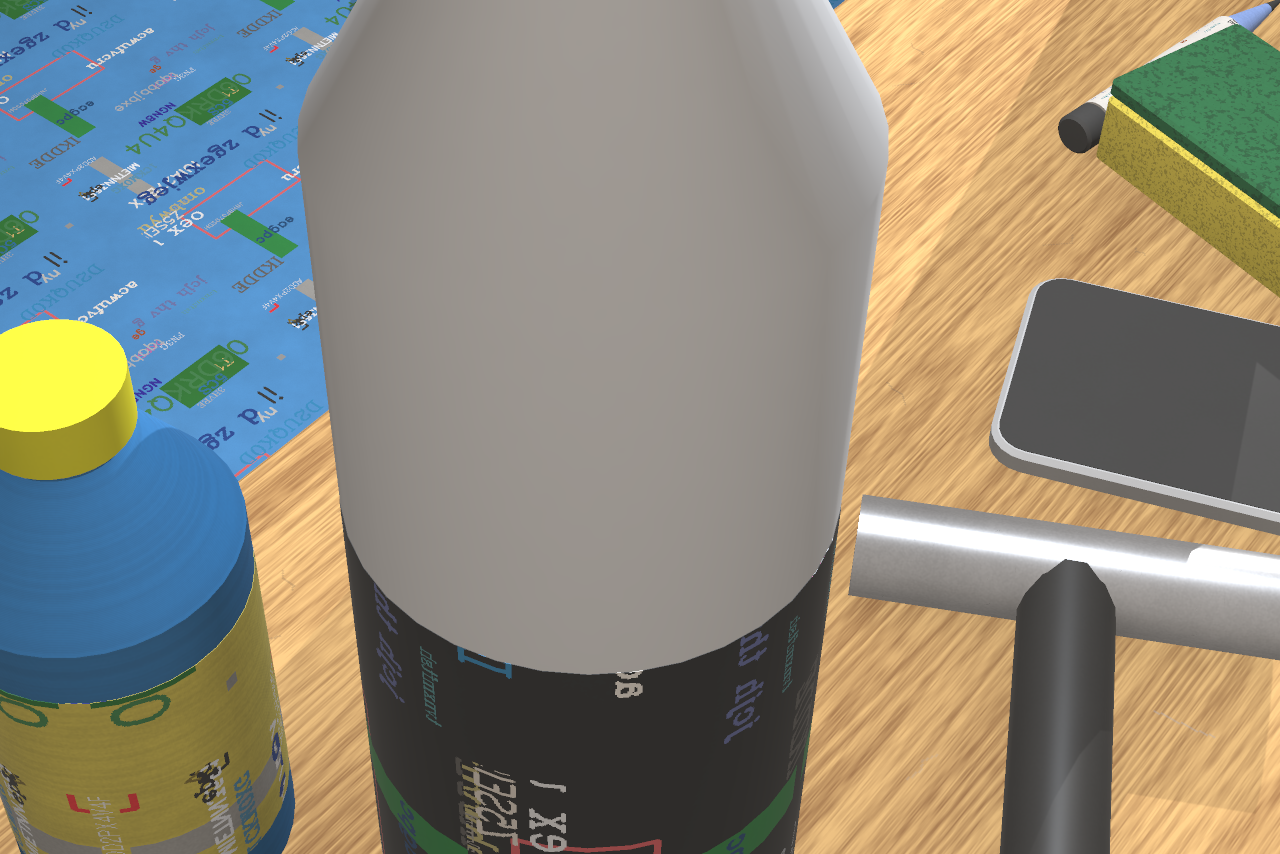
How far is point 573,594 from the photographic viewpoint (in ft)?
1.06

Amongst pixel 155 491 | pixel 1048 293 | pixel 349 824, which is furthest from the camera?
pixel 1048 293

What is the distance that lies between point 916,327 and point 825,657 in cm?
12.8

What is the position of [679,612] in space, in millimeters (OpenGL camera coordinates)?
(6, -29, -331)

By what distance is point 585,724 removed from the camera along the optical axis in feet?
1.14

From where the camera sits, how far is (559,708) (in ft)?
1.14

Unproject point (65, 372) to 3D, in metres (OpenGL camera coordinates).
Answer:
(-0.108, 0.010, -0.394)

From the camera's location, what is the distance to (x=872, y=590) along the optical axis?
21.16 inches

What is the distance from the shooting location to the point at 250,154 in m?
1.81

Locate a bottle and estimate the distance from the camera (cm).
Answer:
[126,621], 40.5 cm

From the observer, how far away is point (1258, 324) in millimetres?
615

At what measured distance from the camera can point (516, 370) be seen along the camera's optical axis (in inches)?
11.46

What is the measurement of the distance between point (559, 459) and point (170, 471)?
0.14 metres

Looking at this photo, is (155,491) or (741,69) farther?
(155,491)

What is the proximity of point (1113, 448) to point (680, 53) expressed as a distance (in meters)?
0.33

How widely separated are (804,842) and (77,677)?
7.12 inches

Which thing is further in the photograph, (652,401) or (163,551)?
(163,551)

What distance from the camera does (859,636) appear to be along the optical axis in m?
0.54
